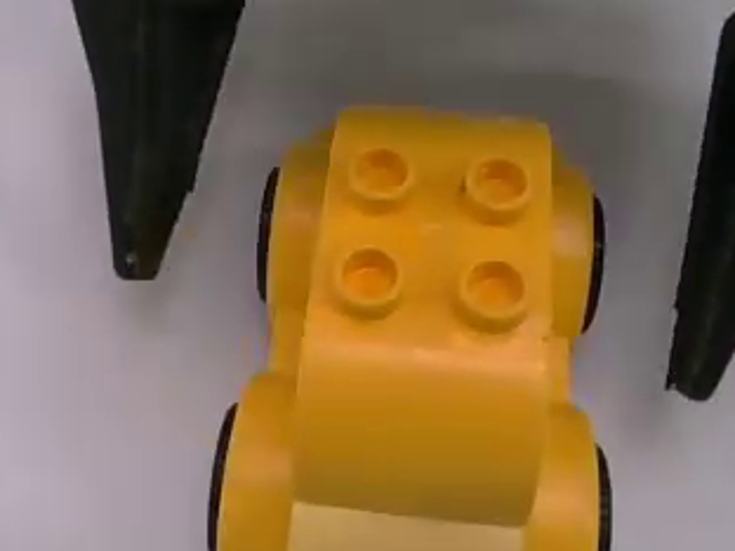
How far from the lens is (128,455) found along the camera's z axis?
6.69 inches

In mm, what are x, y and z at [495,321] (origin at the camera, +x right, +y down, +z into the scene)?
(16, 6, 117)

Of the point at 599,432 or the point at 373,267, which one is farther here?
the point at 599,432

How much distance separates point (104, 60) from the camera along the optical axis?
0.484ft

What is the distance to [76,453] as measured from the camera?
0.558ft

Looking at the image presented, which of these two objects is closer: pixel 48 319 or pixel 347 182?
pixel 347 182

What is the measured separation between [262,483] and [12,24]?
0.482 ft

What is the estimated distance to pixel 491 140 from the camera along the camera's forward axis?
13.6cm

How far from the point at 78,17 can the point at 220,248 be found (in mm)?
60

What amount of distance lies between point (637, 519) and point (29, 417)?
11.3cm

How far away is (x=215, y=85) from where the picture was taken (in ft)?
0.591

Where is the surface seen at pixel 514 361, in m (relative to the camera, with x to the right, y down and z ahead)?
(0.019, 0.011, 0.118)

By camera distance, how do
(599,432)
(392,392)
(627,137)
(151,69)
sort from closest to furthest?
(392,392), (151,69), (599,432), (627,137)

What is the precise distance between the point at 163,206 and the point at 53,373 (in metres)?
0.041

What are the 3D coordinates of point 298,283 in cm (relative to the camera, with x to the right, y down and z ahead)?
(-1.1, 0.1, 14.6)

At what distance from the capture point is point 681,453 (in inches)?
6.78

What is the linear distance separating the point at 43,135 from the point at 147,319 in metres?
0.054

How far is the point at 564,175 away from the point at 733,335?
36 millimetres

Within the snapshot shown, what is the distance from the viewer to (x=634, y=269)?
0.190 metres

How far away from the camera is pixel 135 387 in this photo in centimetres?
17.6

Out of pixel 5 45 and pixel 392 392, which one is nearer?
pixel 392 392

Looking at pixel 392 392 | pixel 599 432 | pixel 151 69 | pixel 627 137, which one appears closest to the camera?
pixel 392 392

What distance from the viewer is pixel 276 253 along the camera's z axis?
5.87 inches
